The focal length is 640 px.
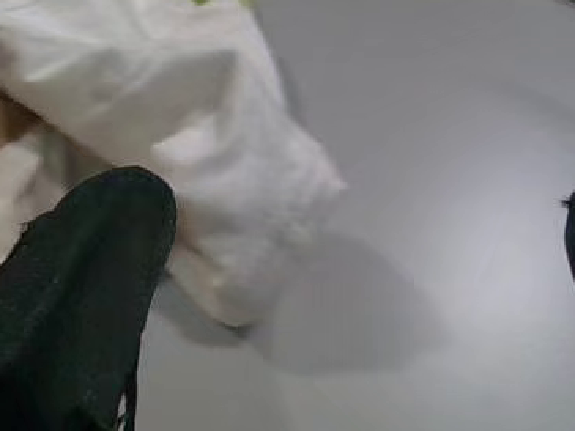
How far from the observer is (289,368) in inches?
7.97

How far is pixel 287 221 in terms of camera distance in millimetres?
189

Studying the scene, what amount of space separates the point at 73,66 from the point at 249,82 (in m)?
0.059

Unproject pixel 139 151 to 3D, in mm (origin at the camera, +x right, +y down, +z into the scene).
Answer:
(-49, -21, 216)

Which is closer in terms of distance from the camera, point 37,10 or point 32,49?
point 32,49

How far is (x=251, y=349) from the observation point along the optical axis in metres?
0.208

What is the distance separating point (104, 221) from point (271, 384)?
13.0cm

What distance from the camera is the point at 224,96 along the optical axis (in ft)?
0.658

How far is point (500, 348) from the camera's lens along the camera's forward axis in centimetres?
20.9

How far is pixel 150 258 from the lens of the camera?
0.095 meters

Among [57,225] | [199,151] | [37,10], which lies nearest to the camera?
[57,225]

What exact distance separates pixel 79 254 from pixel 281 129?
0.424ft

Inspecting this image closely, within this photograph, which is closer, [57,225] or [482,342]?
[57,225]

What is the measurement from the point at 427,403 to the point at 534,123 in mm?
194

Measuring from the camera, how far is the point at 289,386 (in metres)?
0.197

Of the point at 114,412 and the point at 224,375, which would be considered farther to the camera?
the point at 224,375

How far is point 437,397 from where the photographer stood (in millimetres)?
195

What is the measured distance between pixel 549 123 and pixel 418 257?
5.51 inches

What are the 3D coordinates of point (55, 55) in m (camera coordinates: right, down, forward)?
(-0.076, -0.053, 0.212)

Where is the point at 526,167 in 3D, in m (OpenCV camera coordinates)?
(0.111, -0.022, 0.295)

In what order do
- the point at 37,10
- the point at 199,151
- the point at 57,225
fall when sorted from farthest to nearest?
1. the point at 37,10
2. the point at 199,151
3. the point at 57,225

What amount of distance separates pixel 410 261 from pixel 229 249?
3.28 inches

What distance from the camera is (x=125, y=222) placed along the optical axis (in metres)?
0.084
